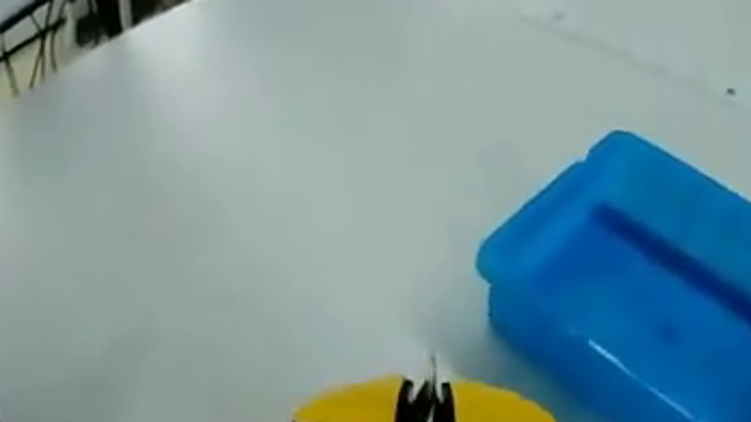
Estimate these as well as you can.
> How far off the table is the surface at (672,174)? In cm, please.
4.6
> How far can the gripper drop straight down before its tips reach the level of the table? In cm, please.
7.7
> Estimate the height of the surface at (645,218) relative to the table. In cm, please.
1.5
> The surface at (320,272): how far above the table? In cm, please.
0.0
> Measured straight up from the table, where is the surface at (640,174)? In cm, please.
3.8
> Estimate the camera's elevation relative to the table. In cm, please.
20.6
